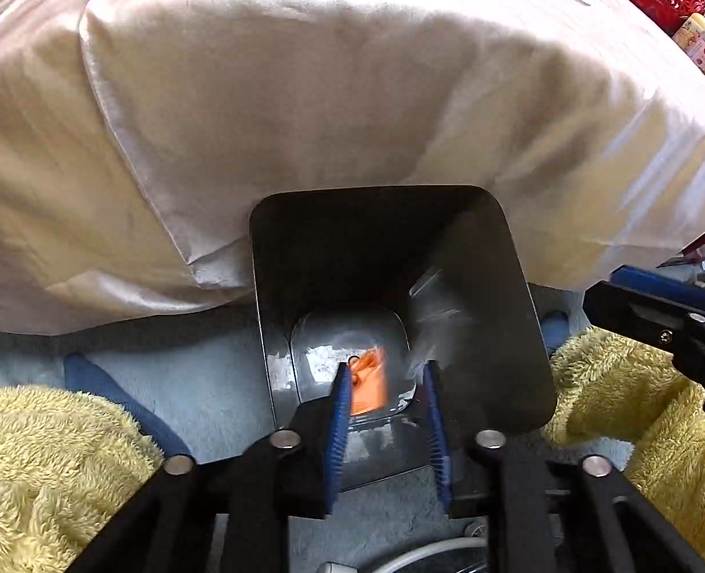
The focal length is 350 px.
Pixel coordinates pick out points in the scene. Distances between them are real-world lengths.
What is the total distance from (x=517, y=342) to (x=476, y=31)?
0.22 metres

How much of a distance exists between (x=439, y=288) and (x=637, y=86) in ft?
0.88

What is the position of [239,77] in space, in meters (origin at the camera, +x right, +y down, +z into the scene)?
(-0.048, -0.084, 0.121)

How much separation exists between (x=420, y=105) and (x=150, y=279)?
22.9 centimetres

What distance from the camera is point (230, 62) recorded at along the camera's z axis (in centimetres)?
11.3

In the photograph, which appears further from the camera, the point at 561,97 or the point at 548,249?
the point at 548,249

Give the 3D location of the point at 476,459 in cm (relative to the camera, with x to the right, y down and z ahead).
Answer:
(2.7, 4.0, 7.0)

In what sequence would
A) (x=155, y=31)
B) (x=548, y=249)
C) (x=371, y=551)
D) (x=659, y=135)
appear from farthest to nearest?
(x=371, y=551)
(x=548, y=249)
(x=659, y=135)
(x=155, y=31)

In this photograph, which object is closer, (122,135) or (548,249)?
(122,135)

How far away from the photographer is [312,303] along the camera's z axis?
41.0cm

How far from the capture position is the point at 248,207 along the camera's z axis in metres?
0.22

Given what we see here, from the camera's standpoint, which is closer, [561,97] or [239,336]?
[561,97]

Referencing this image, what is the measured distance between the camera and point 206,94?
0.407ft

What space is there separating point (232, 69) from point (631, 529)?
0.19 m

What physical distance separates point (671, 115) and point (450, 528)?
0.50 metres

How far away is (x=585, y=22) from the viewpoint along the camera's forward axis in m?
0.14

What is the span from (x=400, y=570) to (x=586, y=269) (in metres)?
0.43

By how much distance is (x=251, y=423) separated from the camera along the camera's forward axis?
1.270ft

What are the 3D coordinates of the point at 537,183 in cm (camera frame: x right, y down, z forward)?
(13.4, -7.6, 22.5)

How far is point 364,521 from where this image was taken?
362 millimetres

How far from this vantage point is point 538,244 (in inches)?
11.96

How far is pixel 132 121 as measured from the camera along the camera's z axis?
12.3 cm

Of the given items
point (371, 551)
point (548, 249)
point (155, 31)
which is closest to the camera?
point (155, 31)
